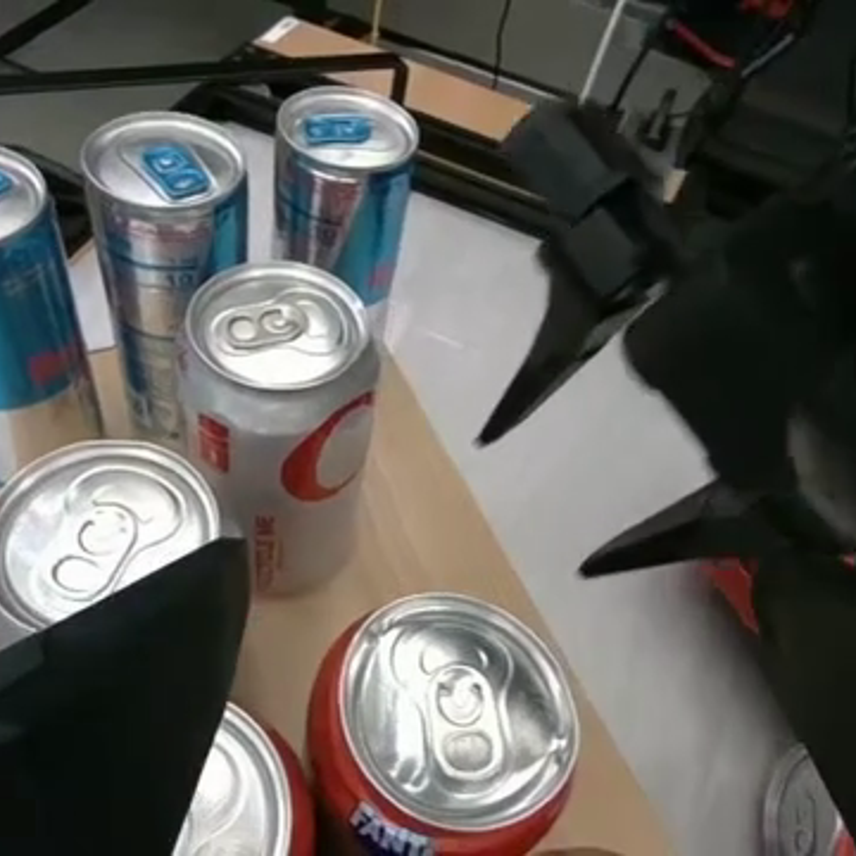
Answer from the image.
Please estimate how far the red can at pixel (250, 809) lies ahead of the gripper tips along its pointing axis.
0.8 inches.
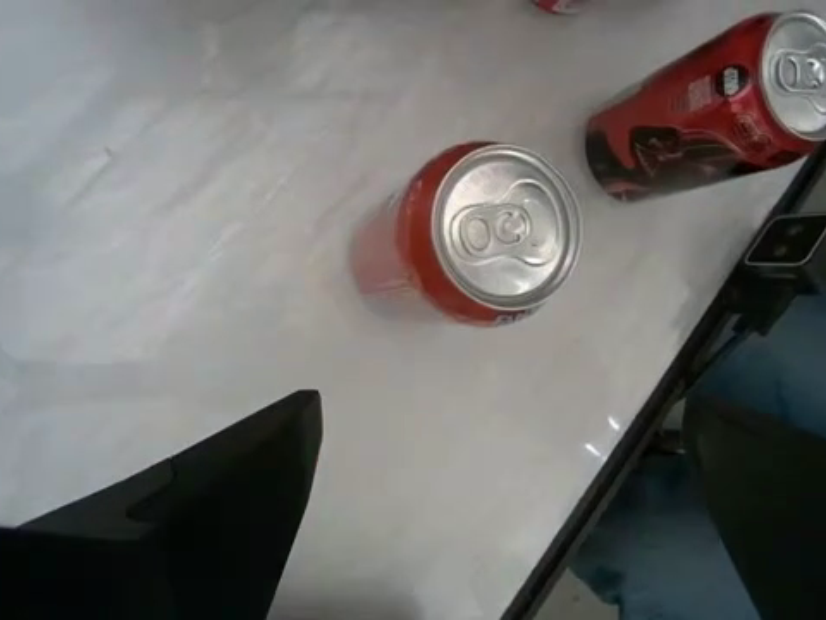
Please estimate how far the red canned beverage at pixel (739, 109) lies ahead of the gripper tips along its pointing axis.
5.7 inches.
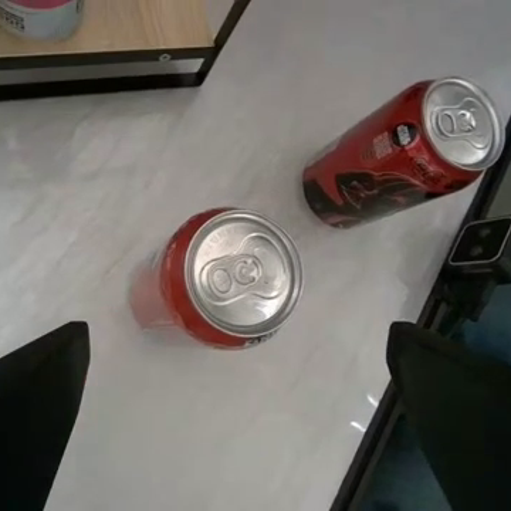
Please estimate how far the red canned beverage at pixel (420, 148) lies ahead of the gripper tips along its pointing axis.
5.8 inches.
